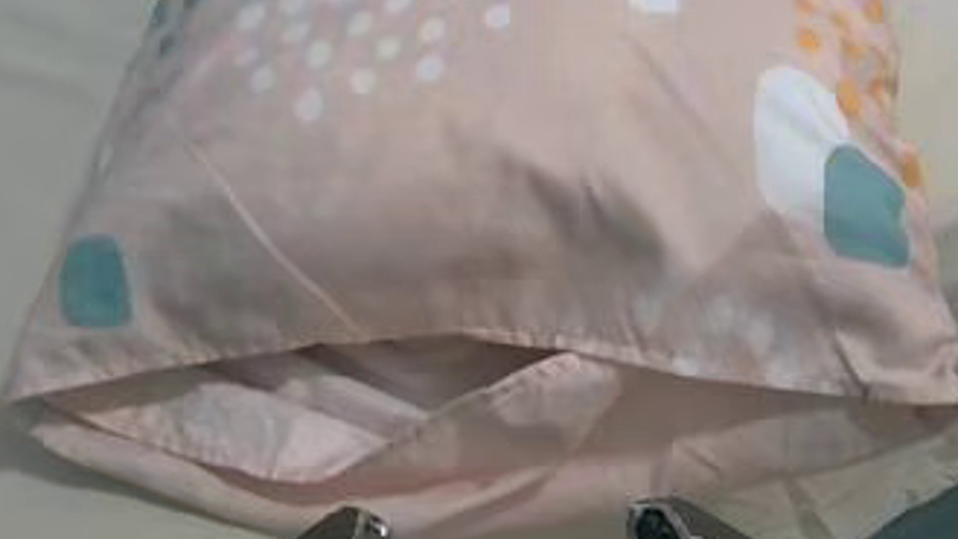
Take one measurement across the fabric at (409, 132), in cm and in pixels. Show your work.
Physical size: about 37.0 cm
Opposite edges: (109, 132), (892, 132)
Size in pixels = 892 - 109 = 783 px
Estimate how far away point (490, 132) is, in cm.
48.9
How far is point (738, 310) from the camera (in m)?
0.483
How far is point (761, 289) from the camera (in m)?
0.483
